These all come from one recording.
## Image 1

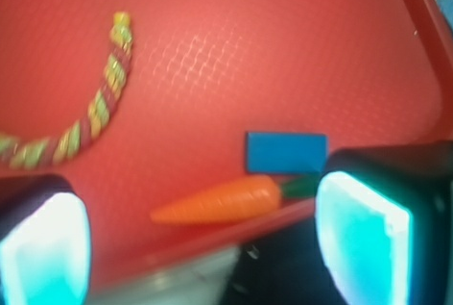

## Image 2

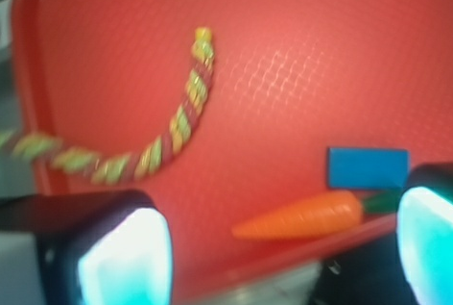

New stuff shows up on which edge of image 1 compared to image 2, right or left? right
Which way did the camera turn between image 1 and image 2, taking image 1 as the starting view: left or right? left
